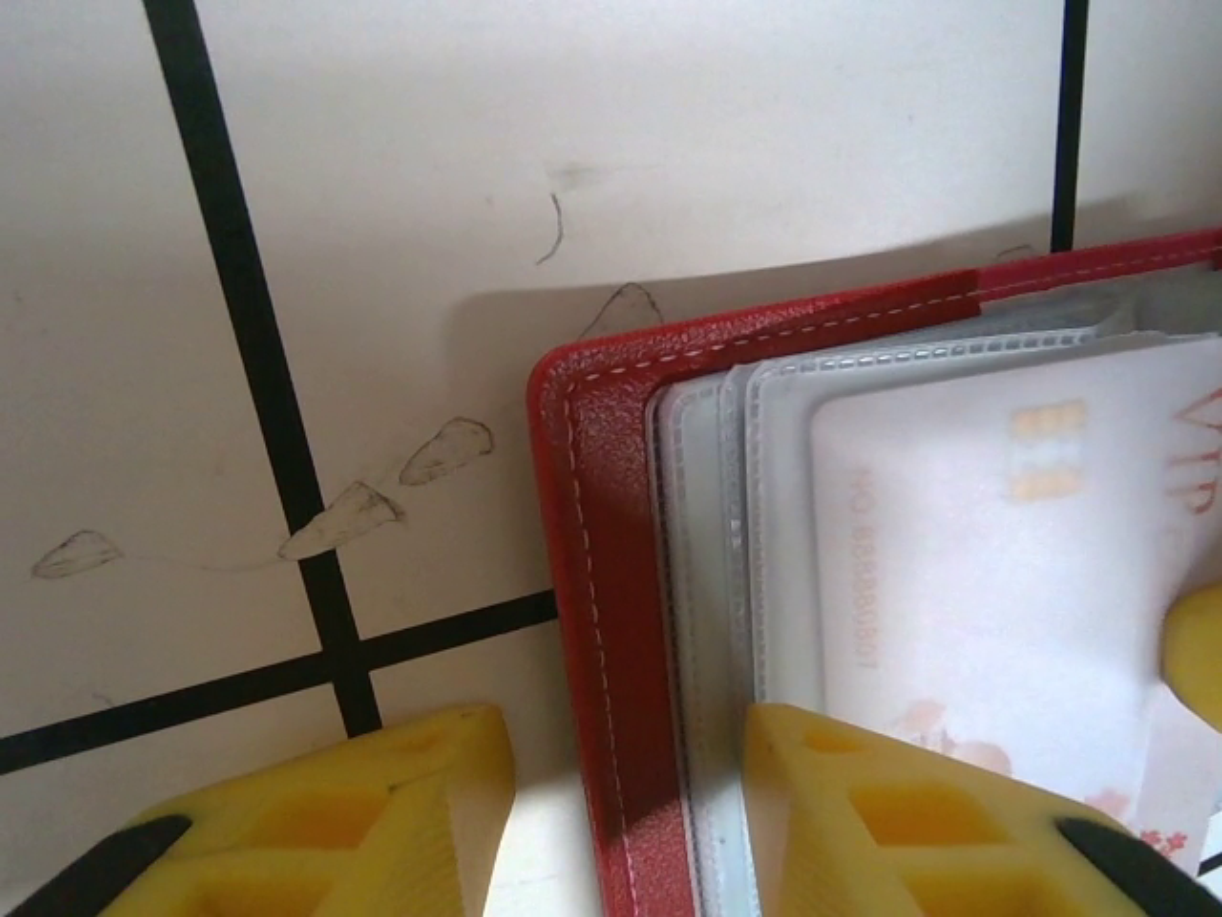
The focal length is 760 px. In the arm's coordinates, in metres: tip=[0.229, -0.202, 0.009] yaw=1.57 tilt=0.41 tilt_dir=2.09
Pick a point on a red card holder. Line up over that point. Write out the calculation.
Red card holder: at (592, 386)
Going straight down, the gripper lands at: (618, 738)
Error right in the picture ≈ -0.004 m
Error up in the picture ≈ 0.045 m
Picture right, in the arm's axes = (cos(yaw), sin(yaw)) = (cos(1.57), sin(1.57)) = (0.001, 1.000)
Picture up, in the arm's axes = (-sin(yaw), cos(yaw)) = (-1.000, 0.001)
Move = error right × picture right + error up × picture up = -0.004 × (0.001, 1.000) + 0.045 × (-1.000, 0.001) = (-0.045, -0.004) m
Goal = tip + move = (0.229, -0.202) + (-0.045, -0.004) = (0.184, -0.206) m
Length of the move = √((-0.045)² + (-0.004)²) = 0.045 m
Lined up already (within 0.02 m)? 0.045 ≥ 0.02, so no
